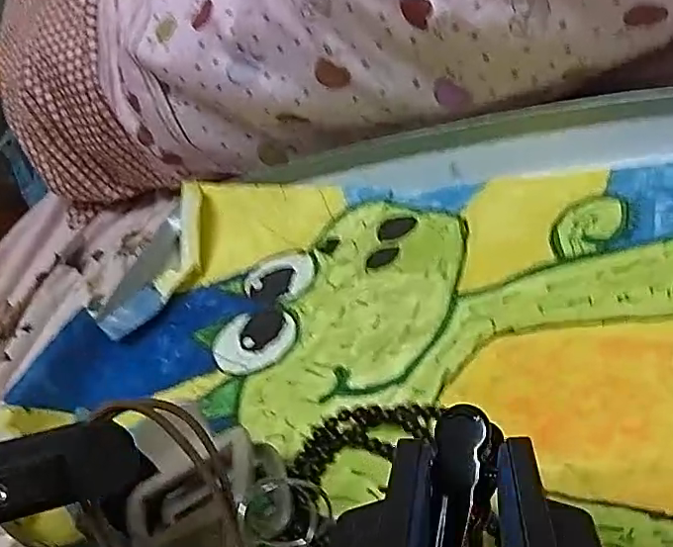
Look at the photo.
Question: Say whether point 377,246 is located less than 200 millimeters from the camera that shot this.
Answer: no

Question: Say whether point 456,191 is located less than 700 millimeters from the camera that shot this.
Answer: yes

Question: Say whether point 498,246 is located less than 610 millimeters from the camera that shot this.
Answer: yes

Question: Say whether point 163,540 is located less than 100 millimeters from the camera that shot this.
Answer: no

